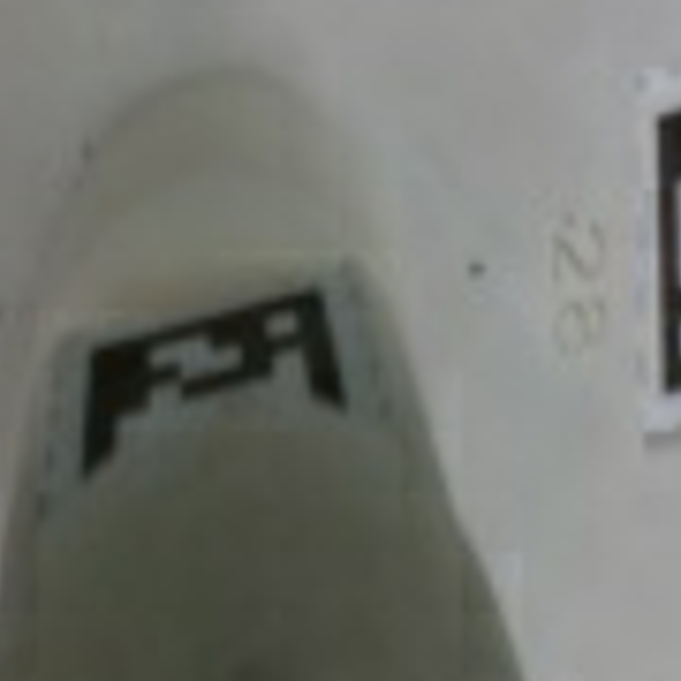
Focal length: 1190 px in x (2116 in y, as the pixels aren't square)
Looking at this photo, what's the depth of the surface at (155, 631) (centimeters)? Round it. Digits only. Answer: 7
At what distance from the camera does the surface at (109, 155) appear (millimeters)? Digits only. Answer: 130
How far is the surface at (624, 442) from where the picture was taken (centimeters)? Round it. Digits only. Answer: 15
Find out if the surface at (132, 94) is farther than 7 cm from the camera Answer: yes
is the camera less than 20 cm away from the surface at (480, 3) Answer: yes
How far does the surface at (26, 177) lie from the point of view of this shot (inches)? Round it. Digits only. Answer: 5
